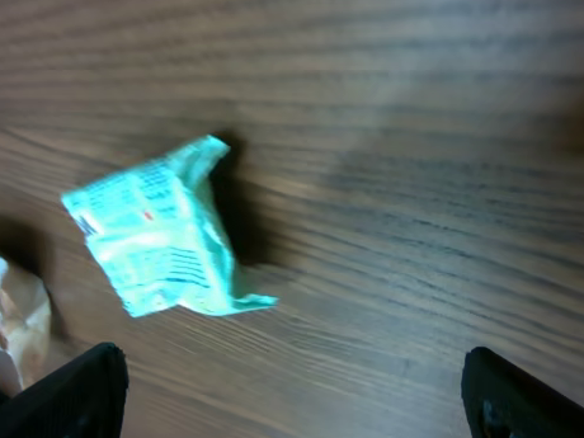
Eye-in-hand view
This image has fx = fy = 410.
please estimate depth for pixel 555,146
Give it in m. 0.113m
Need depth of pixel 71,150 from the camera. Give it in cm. 22.5cm
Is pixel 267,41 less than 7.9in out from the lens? Yes
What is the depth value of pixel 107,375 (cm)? 8.6cm
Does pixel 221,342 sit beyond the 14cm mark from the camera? Yes
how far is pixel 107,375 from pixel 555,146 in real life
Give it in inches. 5.0in
